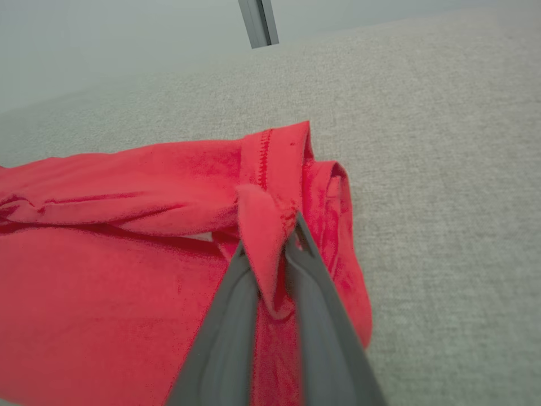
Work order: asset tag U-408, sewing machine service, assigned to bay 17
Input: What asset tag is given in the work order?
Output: U-408
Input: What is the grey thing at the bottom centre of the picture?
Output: It is a pair of gripper fingers.
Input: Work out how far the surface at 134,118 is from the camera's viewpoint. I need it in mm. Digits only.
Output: 261
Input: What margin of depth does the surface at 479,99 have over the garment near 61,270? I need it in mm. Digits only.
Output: 28
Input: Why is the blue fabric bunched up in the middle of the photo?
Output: The fabric is red, not blue, and it is bunched up because it is being pinched.
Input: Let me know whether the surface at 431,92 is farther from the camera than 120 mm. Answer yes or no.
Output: Yes
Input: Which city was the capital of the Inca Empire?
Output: Cusco
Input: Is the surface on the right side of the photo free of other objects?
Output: Yes, it is empty.
